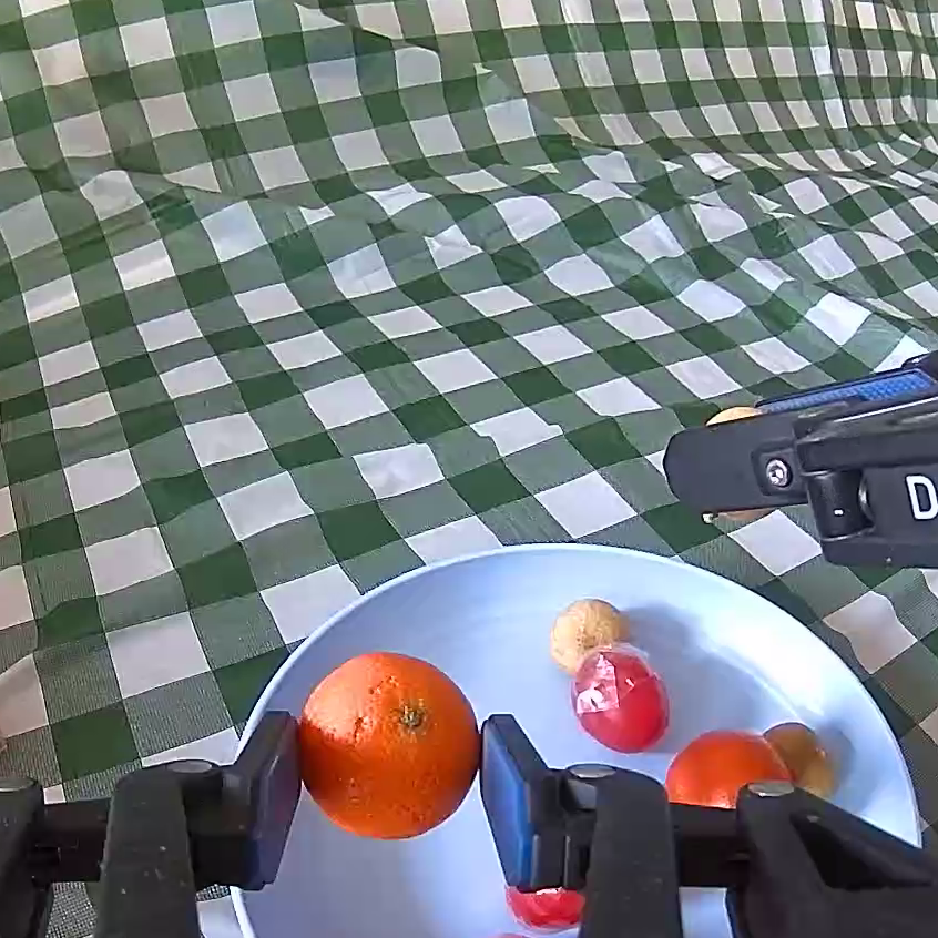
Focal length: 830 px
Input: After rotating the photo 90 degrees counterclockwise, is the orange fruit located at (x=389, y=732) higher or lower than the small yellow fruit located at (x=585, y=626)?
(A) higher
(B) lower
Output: (B)
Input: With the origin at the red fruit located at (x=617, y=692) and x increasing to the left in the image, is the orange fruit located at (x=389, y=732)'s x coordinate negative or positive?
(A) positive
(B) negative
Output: (A)
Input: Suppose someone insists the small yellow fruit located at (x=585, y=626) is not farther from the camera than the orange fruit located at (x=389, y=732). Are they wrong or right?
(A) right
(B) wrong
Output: (B)
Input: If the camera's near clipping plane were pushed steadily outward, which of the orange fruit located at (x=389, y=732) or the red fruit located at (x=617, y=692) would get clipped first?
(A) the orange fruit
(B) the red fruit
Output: (A)
